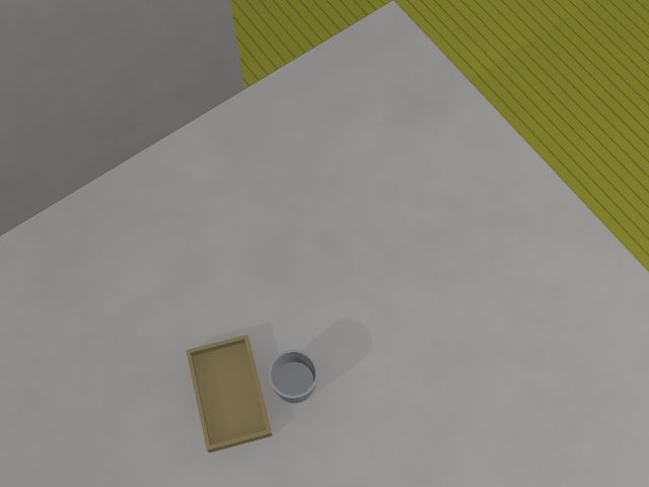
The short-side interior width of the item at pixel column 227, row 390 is 4 cm.
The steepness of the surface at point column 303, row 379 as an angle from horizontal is 0°.
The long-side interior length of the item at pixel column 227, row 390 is 6 cm.
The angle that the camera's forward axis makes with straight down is 23°.
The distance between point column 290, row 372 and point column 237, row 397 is 4 cm.
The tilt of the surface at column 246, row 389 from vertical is 90°.
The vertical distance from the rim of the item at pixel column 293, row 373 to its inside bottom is 2 cm.
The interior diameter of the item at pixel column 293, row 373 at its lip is 3 cm.
